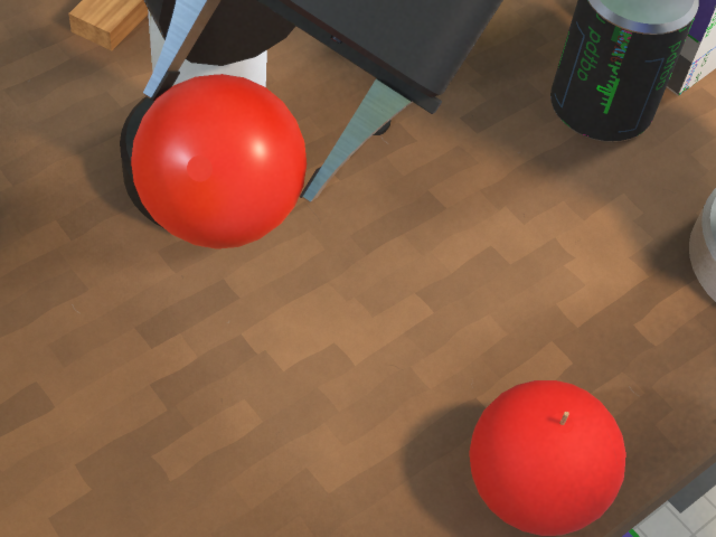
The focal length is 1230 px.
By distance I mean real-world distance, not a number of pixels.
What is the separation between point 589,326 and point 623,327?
0.02 metres

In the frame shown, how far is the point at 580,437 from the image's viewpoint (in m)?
0.63

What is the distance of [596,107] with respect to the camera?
2.697ft

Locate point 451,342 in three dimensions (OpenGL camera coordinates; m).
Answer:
(0.057, -0.045, -0.745)

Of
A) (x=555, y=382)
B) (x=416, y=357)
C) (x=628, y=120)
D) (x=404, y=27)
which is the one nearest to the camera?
(x=404, y=27)

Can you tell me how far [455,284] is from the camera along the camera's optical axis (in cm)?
77.0

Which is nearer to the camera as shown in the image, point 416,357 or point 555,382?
point 555,382

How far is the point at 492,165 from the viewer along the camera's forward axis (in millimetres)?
830

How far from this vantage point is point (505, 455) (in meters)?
0.63

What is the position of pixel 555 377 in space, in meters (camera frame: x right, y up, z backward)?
(0.118, -0.065, -0.737)

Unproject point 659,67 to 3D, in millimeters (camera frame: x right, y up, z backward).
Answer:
(194, 129, -792)

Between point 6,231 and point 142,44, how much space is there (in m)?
0.18

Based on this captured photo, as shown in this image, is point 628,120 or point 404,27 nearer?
point 404,27

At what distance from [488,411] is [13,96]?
15.66 inches

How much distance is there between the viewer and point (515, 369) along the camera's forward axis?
73.8 centimetres

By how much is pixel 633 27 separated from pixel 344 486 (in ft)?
1.09

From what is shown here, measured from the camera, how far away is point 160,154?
49.4 centimetres

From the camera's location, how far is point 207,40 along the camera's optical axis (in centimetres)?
64.1

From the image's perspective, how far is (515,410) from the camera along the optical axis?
25.22 inches

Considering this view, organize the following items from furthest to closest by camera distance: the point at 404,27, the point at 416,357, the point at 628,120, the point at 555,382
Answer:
the point at 628,120
the point at 416,357
the point at 555,382
the point at 404,27

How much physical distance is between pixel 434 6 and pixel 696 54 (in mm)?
423

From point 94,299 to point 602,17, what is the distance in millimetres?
359
